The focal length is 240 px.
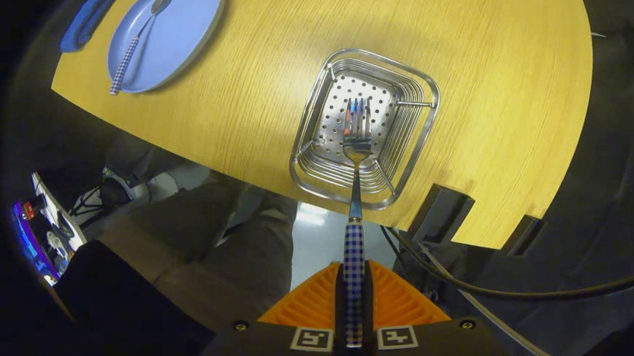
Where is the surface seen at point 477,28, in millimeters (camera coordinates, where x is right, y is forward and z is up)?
(169, 169, 194)

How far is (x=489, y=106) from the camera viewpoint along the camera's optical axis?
0.200 m

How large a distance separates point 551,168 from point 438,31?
25.9cm

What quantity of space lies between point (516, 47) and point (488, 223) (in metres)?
0.268

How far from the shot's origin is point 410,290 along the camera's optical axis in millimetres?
96

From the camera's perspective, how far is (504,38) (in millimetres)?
165

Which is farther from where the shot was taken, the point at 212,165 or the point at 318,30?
the point at 212,165

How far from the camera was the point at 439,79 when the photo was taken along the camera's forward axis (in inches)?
7.88

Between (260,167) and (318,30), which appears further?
(260,167)

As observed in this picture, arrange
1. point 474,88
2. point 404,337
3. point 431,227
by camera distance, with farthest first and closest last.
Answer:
1. point 431,227
2. point 474,88
3. point 404,337

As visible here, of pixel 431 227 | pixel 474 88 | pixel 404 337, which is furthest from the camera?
pixel 431 227

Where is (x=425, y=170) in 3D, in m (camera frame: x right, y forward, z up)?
(0.115, 0.237, 0.009)

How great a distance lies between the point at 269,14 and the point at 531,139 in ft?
1.154

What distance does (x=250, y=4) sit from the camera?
0.193 m

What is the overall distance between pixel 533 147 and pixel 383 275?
27.0 centimetres

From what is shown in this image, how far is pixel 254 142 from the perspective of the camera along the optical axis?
251 millimetres

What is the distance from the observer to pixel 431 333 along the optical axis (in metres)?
0.058

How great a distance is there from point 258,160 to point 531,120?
1.087ft

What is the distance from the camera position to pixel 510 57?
0.173 m

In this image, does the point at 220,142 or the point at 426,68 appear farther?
the point at 220,142

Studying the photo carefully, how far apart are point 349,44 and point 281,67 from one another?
0.240 feet

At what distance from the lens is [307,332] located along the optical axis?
0.068 metres

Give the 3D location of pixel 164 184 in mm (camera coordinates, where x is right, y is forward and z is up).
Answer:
(-787, 1049, -42)
